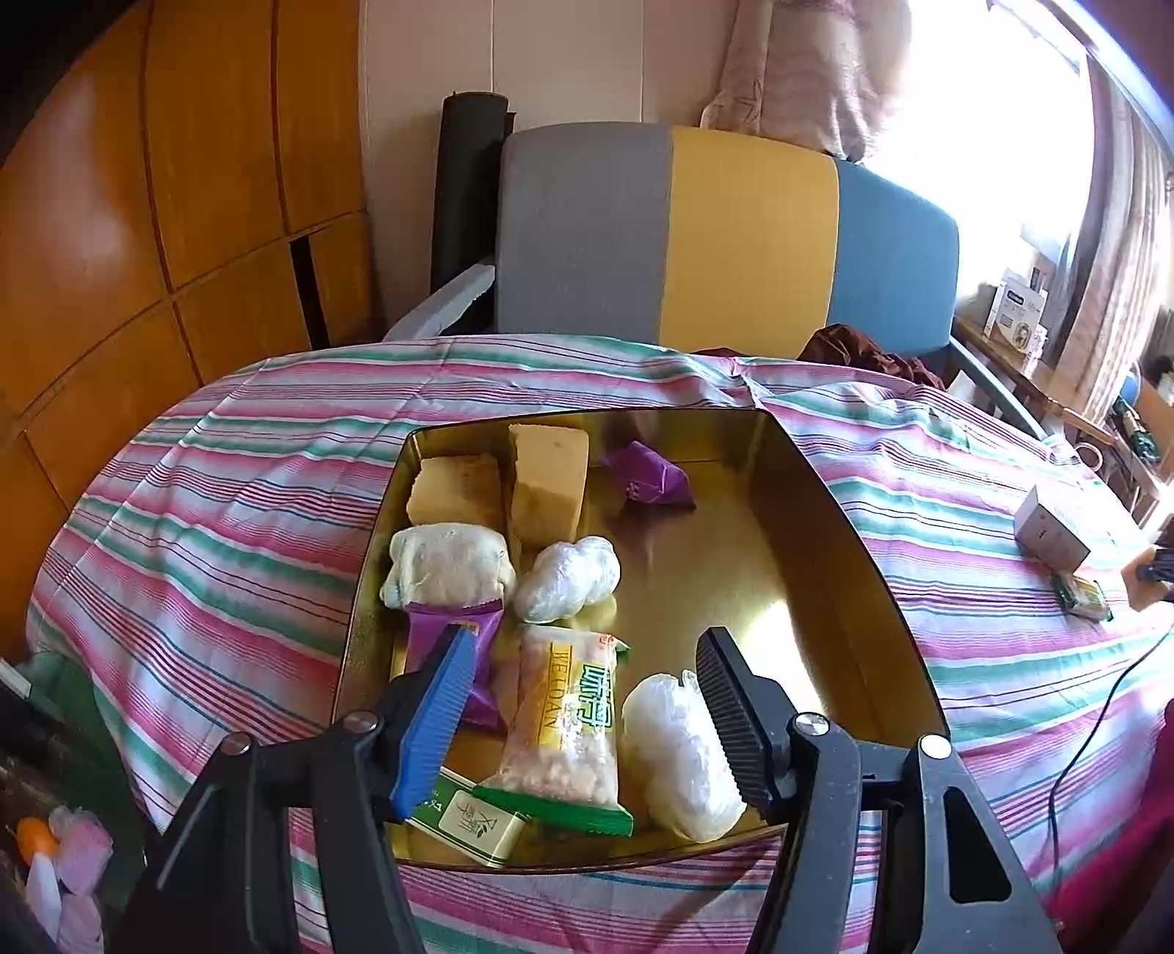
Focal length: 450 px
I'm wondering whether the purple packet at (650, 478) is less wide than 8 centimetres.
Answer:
yes
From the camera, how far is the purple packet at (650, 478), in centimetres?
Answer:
around 29.1 centimetres
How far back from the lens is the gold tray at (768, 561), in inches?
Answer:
around 11.4 inches
